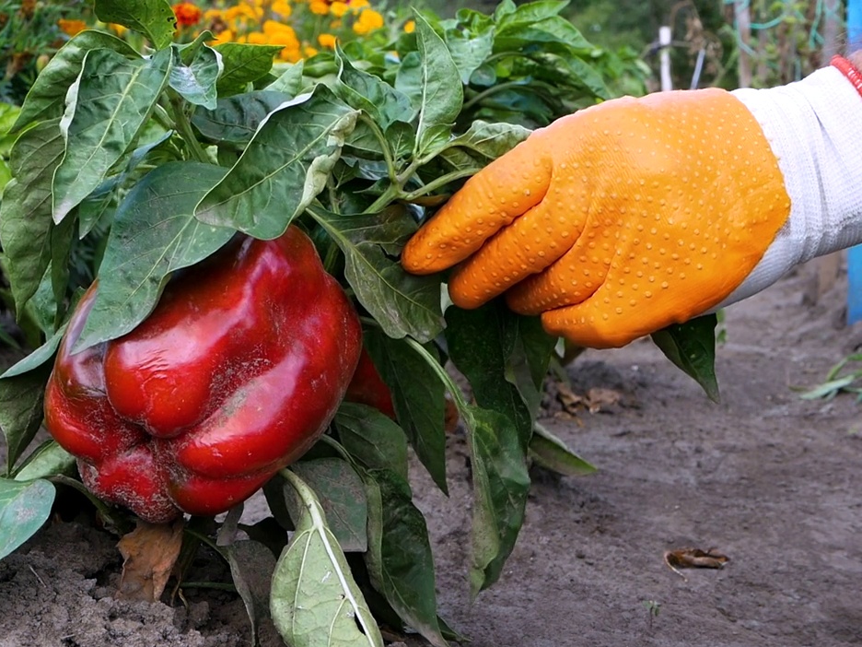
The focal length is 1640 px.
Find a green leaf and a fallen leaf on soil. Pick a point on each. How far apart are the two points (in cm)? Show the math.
Green leaf: pixel (393, 517), depth ~ 70.2 cm
Fallen leaf on soil: pixel (149, 559), depth ~ 68.7 cm
Gap across the image ~ 10.5 cm
Depth gap = 70.2 - 68.7 = 1.5 cm
Straight-line distance = sqrt(gap across the image**2 + depth gap**2) = sqrt(10.5**2 + 1.5**2) = 10.6 cm
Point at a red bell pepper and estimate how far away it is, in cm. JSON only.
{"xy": [209, 381], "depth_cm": 62.6}
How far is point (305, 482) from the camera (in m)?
0.67
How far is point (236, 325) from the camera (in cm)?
63.1
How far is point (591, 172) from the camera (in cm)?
68.7
